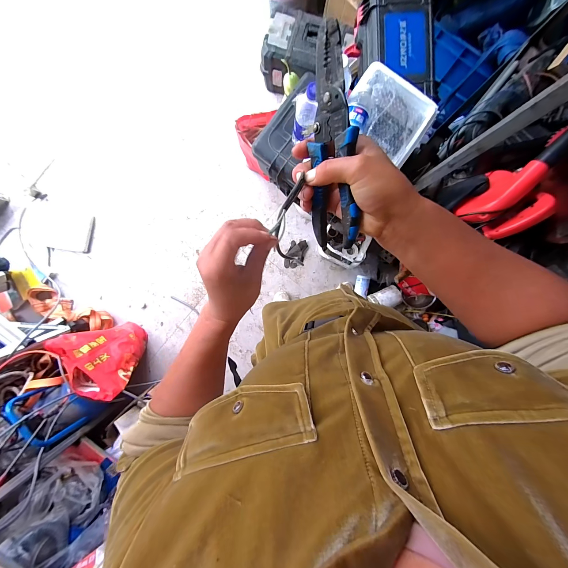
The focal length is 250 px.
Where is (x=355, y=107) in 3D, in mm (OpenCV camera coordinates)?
(174, -431, 606)

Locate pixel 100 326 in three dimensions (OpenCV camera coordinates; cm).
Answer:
(-94.3, 21.7, 127.4)

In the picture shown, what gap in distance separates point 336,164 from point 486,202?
0.70 m

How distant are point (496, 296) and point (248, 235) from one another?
23.7cm

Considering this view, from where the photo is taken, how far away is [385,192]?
20.1 centimetres

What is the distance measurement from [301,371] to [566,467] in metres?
0.16

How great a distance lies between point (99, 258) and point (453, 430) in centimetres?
164.2

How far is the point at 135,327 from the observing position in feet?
4.18

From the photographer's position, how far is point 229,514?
0.15 metres

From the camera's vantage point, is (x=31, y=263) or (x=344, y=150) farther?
(x=31, y=263)

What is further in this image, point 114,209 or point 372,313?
point 114,209

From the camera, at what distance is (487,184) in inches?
26.58

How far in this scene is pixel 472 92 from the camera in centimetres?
110.2

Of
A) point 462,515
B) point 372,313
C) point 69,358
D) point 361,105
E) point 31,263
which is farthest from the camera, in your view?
point 31,263

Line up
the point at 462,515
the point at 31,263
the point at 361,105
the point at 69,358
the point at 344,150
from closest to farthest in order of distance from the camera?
the point at 462,515, the point at 344,150, the point at 361,105, the point at 69,358, the point at 31,263

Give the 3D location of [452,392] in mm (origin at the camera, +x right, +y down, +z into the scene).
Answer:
(113, 73, 166)

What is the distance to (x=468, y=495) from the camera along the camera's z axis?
13.3cm

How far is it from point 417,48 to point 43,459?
1956 mm

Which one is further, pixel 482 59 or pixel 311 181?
pixel 482 59

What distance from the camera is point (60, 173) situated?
140.6cm

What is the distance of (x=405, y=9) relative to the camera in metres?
0.79

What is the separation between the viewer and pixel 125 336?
3.986 feet

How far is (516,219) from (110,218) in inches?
67.90
